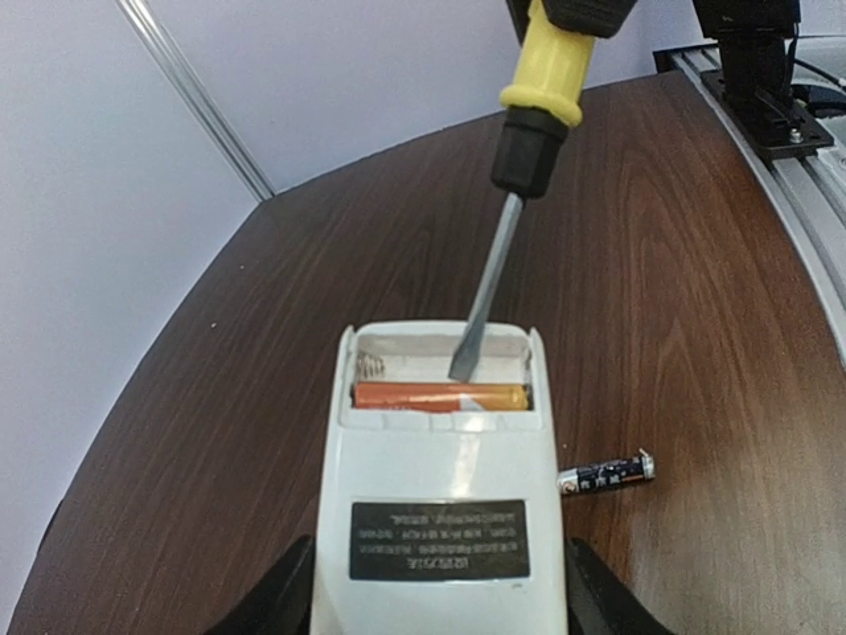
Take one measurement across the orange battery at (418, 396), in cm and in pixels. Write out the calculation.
True span ≈ 4.3 cm
Edges: (354, 396), (527, 398)
Span in the image = √((527 − 354)² + (398 − 396)²) = 173 px
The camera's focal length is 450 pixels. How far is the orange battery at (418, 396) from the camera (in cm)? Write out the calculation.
Depth = focal length × true span / span in the image = 450 × 4.3 / 173 = 11.2 cm
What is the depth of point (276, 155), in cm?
72.5
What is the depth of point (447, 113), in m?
0.596
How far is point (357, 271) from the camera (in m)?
0.393
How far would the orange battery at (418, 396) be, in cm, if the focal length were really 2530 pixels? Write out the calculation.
Depth = focal length × true span / span in the image = 2530 × 4.3 / 173 = 62.9 cm
